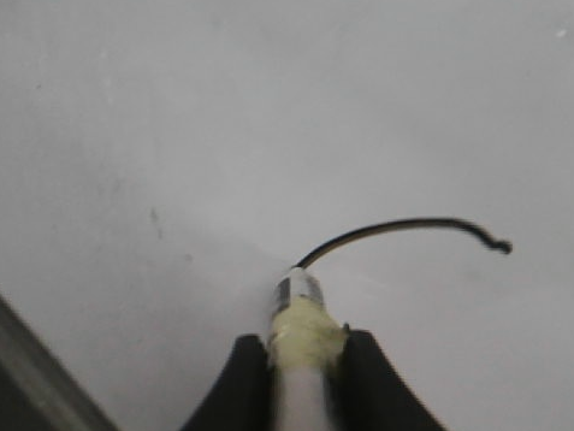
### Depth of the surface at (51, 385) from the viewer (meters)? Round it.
Its depth is about 0.23 meters.

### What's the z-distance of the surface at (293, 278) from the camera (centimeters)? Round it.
Close to 20 centimeters.

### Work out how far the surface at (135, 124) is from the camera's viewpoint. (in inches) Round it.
9 inches or so.

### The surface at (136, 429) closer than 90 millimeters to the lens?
No.

